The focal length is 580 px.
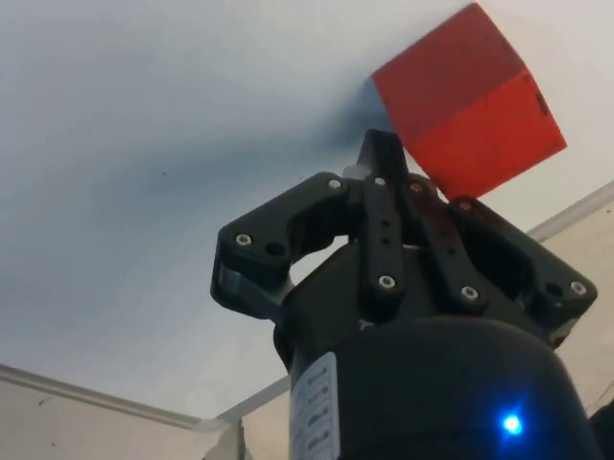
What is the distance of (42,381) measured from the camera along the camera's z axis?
0.40 m

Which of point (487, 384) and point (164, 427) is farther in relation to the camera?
point (164, 427)

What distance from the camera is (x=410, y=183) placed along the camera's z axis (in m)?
0.19

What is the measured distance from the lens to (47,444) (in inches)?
19.46

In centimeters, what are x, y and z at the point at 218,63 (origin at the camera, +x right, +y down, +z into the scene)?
(-3.6, -7.0, 23.4)

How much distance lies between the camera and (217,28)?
22.2 centimetres

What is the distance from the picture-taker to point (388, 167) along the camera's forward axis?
0.20m

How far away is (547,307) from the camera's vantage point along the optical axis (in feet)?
0.49

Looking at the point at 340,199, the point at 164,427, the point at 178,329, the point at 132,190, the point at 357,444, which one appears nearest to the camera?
the point at 357,444

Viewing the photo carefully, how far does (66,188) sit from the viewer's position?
10.69 inches

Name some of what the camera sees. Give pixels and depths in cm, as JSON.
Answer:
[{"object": "cube", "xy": [465, 102], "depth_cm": 19.3}]

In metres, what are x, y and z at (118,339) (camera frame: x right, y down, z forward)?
(-0.123, 0.064, 0.379)

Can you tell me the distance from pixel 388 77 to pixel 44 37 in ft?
0.43

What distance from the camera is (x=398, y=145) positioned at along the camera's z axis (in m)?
0.23

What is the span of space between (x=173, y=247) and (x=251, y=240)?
0.17m

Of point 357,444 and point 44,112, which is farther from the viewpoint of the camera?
point 44,112

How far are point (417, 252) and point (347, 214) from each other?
37 mm

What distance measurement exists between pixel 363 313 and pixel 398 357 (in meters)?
0.03
